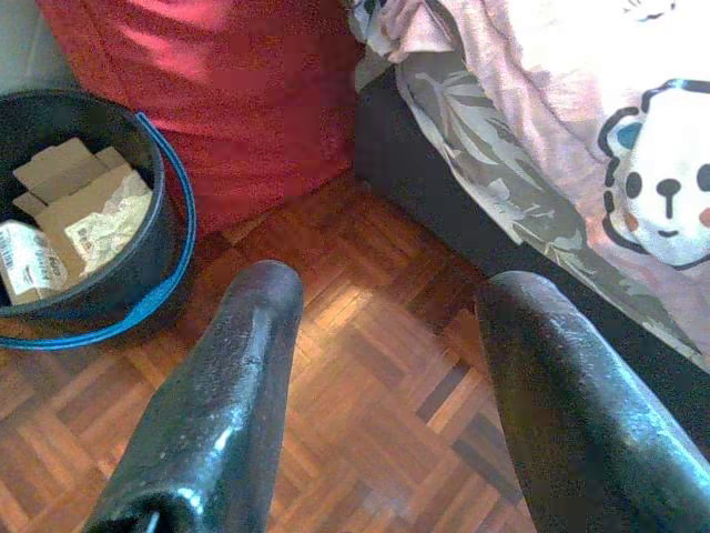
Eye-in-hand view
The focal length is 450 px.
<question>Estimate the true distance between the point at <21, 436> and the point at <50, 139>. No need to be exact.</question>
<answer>438mm</answer>
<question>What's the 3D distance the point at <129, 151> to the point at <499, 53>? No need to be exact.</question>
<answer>502mm</answer>
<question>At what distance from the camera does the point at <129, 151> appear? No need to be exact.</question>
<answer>631mm</answer>
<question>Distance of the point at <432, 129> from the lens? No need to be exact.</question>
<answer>629mm</answer>
